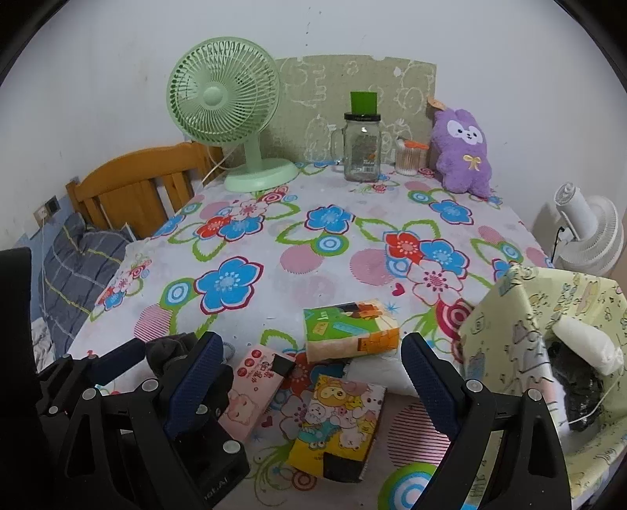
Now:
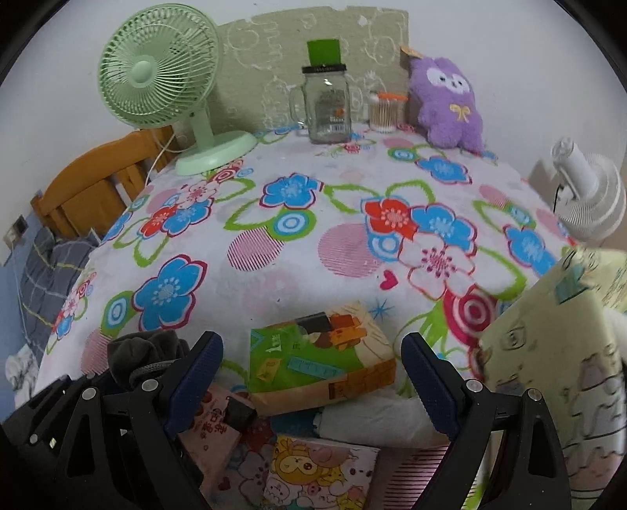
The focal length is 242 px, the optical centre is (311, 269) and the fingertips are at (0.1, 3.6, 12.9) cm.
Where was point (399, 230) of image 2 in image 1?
[409, 257]
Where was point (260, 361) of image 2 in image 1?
[313, 323]
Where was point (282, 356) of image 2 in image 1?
[329, 321]
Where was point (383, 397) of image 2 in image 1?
[390, 356]
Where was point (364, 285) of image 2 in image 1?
[381, 291]
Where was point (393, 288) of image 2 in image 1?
[401, 295]
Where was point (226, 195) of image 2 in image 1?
[275, 215]
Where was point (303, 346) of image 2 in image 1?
[342, 317]
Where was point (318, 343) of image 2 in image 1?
[351, 316]
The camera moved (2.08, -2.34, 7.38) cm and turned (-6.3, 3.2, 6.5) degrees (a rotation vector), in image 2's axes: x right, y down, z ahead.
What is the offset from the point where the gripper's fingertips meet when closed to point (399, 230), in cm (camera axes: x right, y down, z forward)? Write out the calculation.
Match in image 1: (409, 257)
Lens distortion: small
Corrected for the turn = (409, 257) rotated by (6.3, -3.2, -6.5) degrees = (391, 220)
Shift in y = 220 - 230 = -10 px
Pixels from centre = 220 - 269 = -49 px
Depth = (focal length * move down - pixels from centre * move ahead) / shift = (242 * (-2.34) - (-49) * 7.38) / (-10) = (-566.28 - (-361.62)) / (-10) = -204.66 / (-10) = 20.5 cm
Right of the camera: about 7.8 cm
Down from the camera: about -3.4 cm
From the fingertips = (right, down, depth) - fingertips = (7.8, -3.4, 20.5) - (0.1, 3.6, 12.9) = (7.7, -7.0, 7.6) cm
Between the fingers? no
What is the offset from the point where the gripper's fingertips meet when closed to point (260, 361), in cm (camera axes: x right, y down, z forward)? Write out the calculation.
Match in image 1: (313, 323)
Lens distortion: small
Corrected for the turn = (313, 323) rotated by (6.3, -3.2, -6.5) degrees = (304, 296)
Shift in y = 296 - 361 = -65 px
Pixels from centre = 296 - 269 = 27 px
Depth = (focal length * move down - pixels from centre * move ahead) / shift = (242 * (-2.34) - 27 * 7.38) / (-65) = (-566.28 - 199.26) / (-65) = -765.54 / (-65) = 11.8 cm
Right of the camera: about -2.7 cm
Down from the camera: about 4.8 cm
From the fingertips = (right, down, depth) - fingertips = (-2.7, 4.8, 11.8) - (0.1, 3.6, 12.9) = (-2.8, 1.2, -1.1) cm
Between the fingers? maybe
